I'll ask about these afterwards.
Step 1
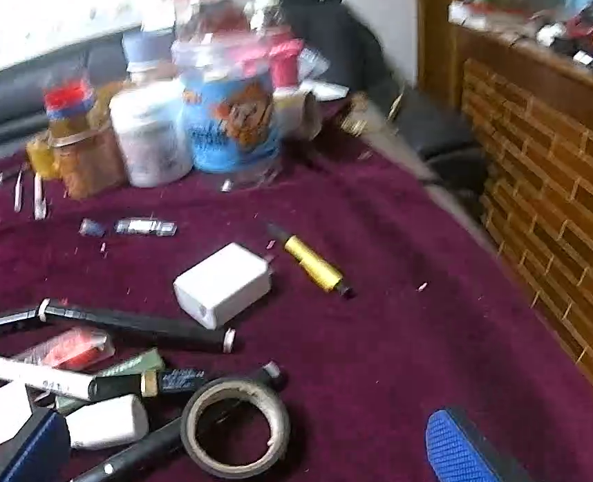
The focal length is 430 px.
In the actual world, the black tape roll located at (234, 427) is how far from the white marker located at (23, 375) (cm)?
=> 14.8
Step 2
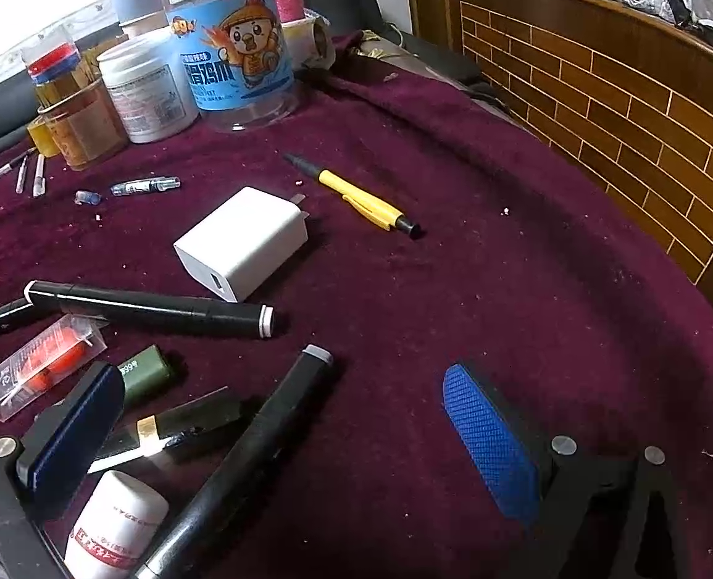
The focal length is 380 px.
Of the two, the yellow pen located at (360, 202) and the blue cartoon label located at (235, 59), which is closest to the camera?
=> yellow pen
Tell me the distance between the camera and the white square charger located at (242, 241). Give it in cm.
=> 17.5
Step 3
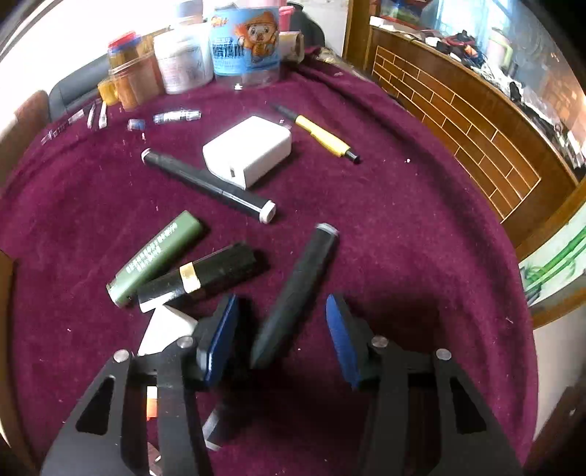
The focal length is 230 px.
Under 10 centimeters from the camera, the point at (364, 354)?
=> Yes.
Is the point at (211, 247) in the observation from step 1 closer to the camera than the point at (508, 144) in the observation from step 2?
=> No.
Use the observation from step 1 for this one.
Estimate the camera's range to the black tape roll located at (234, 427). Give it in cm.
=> 23.0
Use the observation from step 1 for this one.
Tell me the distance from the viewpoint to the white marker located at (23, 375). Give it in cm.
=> 23.1
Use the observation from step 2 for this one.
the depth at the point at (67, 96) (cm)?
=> 25.0
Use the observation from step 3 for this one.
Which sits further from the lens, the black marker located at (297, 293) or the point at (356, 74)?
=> point at (356, 74)
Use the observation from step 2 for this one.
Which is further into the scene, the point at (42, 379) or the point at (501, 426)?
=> point at (42, 379)
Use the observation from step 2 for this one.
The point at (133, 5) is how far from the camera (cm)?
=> 28.6
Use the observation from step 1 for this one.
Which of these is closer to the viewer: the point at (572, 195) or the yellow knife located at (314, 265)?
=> yellow knife located at (314, 265)
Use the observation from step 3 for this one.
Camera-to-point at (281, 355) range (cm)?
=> 11.0
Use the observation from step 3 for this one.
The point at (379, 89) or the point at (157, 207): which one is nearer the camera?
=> point at (157, 207)
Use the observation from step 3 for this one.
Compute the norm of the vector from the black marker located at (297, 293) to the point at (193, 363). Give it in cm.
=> 6.8
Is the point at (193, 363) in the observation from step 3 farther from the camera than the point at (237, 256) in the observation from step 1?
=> No.
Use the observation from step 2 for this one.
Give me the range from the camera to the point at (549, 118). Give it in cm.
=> 76.3
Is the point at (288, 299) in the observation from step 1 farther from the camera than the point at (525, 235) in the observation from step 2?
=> Yes.
